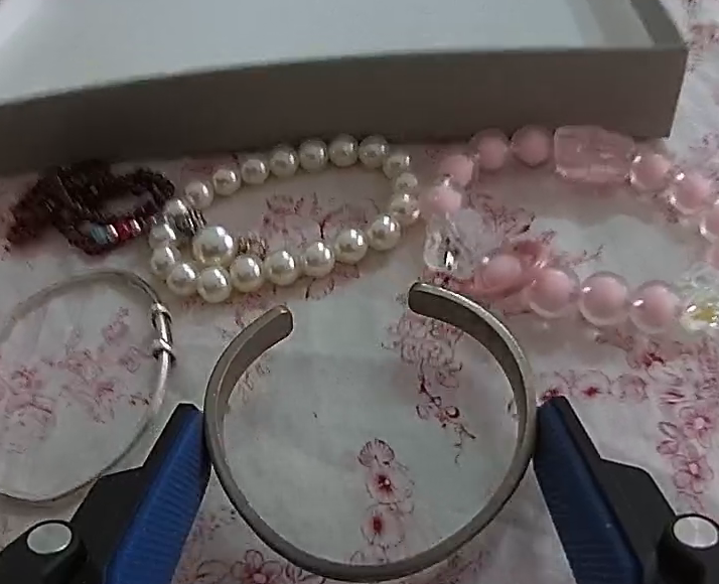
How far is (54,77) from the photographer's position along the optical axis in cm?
25.5

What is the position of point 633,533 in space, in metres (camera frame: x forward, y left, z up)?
(0.073, -0.036, -0.033)

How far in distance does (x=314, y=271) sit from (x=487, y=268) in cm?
4.5

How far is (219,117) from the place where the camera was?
0.604 feet

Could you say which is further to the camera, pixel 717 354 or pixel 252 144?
pixel 252 144

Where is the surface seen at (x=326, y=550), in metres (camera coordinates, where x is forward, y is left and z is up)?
(0.120, 0.007, -0.053)

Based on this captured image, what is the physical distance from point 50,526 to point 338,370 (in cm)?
8.2

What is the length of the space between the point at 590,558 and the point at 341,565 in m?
0.047

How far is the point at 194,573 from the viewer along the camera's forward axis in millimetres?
119

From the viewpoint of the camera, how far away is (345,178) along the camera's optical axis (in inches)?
7.29

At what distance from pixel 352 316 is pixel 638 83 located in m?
0.107

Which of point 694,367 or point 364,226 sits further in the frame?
point 364,226

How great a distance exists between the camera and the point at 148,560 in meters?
0.081

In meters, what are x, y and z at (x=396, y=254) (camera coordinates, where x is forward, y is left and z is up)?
(0.165, -0.010, 0.010)

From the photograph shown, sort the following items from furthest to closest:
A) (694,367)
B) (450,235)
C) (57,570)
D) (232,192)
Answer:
1. (232,192)
2. (450,235)
3. (694,367)
4. (57,570)

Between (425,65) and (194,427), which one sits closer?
(194,427)

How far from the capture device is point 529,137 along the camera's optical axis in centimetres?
17.4

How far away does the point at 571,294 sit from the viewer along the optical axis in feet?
0.465

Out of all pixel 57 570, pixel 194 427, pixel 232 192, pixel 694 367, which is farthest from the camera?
pixel 232 192

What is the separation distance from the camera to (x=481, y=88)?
0.552 feet

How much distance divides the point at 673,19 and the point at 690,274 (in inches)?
3.21

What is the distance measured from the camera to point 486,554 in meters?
0.114

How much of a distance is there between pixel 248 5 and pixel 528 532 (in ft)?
0.821
